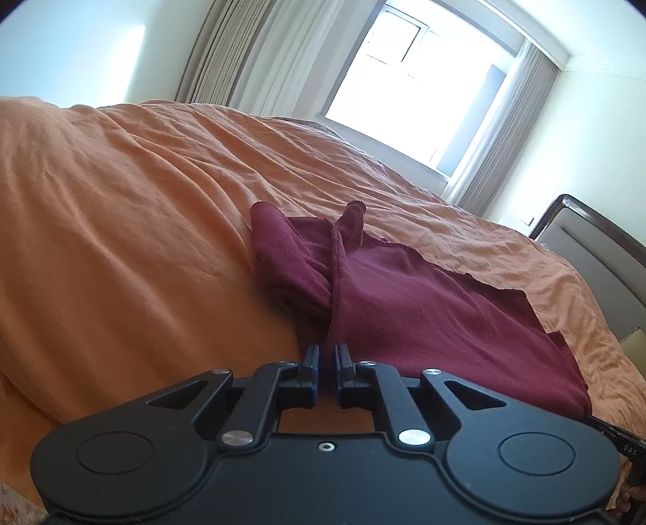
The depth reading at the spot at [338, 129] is 256 cm.
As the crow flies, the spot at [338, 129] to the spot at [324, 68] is 61 cm.
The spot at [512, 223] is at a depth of 231 cm.
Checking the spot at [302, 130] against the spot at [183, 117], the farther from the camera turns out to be the spot at [302, 130].
